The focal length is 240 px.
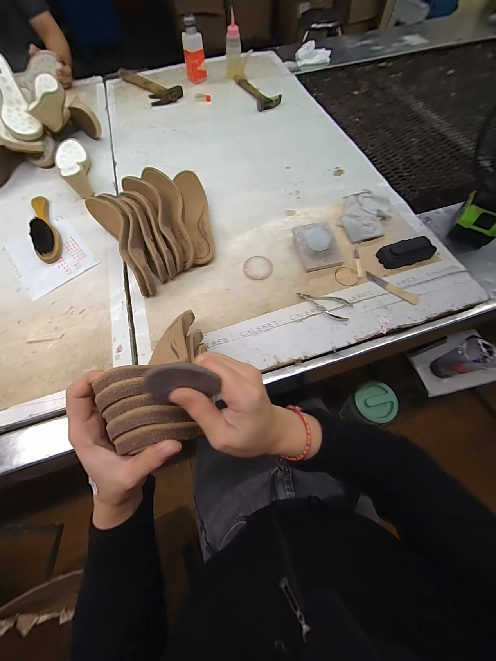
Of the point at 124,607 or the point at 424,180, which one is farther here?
the point at 424,180

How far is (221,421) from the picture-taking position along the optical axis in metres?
0.19

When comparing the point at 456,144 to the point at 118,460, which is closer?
the point at 118,460

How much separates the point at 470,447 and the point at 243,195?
4.970 feet

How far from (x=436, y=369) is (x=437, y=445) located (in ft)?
2.59

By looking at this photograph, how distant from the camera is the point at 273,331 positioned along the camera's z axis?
0.42 m

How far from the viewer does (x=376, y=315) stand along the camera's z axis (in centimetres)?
42.7

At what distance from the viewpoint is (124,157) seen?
26.07 inches

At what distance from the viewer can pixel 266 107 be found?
733mm

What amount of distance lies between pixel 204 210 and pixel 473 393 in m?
1.47

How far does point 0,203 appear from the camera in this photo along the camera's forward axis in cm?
60.0

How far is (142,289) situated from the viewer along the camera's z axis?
43.3 centimetres

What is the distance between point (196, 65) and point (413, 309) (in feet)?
3.34

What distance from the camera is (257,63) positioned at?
0.87 m

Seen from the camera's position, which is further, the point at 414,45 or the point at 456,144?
the point at 414,45

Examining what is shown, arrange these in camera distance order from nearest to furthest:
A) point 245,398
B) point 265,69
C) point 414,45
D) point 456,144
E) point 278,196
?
point 245,398 < point 278,196 < point 456,144 < point 265,69 < point 414,45

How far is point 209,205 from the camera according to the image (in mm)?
542

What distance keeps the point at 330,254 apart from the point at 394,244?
0.13 m

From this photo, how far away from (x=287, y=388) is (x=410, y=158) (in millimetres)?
738

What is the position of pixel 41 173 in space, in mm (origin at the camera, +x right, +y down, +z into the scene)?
(-563, -427, 643)

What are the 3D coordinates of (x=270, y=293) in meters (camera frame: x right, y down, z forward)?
(0.045, -0.073, 0.461)

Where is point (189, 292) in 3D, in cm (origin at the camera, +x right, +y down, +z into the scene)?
(-11.5, -7.6, 46.9)

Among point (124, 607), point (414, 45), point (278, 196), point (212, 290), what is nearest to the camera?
point (124, 607)
